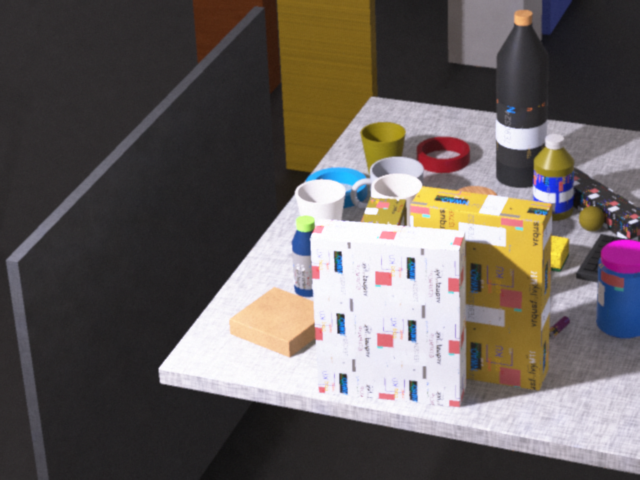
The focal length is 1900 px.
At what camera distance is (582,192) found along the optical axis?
320.1 centimetres

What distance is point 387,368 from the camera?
2.743m

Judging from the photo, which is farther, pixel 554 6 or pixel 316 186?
pixel 554 6

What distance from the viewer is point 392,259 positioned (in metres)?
2.646

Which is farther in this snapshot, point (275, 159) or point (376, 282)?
point (275, 159)

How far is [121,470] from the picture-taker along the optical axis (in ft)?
10.914

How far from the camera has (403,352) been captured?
8.932 feet

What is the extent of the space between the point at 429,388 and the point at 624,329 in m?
0.337

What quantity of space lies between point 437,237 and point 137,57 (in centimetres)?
284.6

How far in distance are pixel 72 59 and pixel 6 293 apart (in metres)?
1.242

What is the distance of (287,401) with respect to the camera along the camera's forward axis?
9.219ft

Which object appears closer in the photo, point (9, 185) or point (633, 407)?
point (633, 407)

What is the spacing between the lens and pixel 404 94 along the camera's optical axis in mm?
5089

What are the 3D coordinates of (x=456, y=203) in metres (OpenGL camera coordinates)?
(0.193, 0.052, -2.687)

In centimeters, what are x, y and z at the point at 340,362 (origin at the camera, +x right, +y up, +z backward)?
(3.0, -17.8, -275.8)

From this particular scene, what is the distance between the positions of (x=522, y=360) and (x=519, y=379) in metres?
0.035

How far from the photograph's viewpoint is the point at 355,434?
3.784 meters

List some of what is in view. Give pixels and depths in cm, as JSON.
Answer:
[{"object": "bottle", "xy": [521, 103], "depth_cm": 321.7}]
